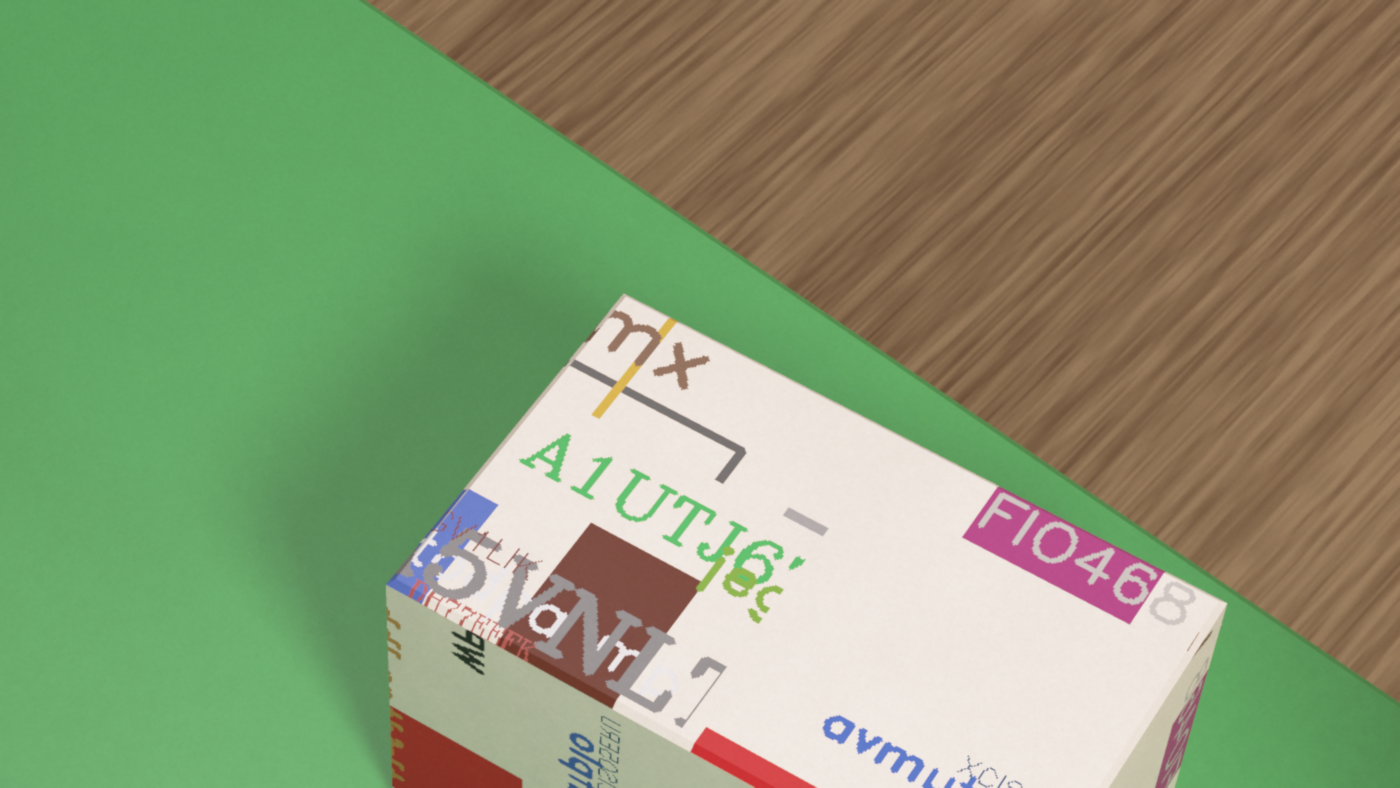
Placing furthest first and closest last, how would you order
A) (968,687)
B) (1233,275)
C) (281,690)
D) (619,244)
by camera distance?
1. (1233,275)
2. (619,244)
3. (281,690)
4. (968,687)

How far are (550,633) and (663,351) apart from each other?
41 millimetres

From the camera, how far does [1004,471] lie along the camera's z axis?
49.1 centimetres

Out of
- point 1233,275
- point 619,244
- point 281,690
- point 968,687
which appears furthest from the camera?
point 1233,275

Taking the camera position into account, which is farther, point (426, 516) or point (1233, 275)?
point (1233, 275)

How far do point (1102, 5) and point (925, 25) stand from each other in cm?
6.9

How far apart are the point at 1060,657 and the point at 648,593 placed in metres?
0.05

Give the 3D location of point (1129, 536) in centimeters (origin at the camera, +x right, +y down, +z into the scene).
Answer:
(5.5, 1.8, 48.5)

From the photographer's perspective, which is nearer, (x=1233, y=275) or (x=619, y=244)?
(x=619, y=244)

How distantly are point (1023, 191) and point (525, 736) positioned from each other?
3.170 ft

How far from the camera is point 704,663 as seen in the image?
16.35 inches

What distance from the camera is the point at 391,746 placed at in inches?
17.62

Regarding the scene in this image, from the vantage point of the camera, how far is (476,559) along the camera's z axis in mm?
422

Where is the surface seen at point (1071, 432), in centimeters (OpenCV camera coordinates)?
(12.9, 1.3, 131.2)

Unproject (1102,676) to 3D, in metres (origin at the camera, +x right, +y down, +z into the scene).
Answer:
(0.044, 0.031, 0.417)

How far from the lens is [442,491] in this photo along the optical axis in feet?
1.59

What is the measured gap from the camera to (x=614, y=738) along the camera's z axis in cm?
41.6

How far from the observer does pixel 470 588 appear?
0.42m

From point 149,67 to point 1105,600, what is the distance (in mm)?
173

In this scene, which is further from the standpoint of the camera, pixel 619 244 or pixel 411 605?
pixel 619 244

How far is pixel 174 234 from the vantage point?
50.8 centimetres

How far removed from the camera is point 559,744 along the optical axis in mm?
424

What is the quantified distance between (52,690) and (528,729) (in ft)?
0.23
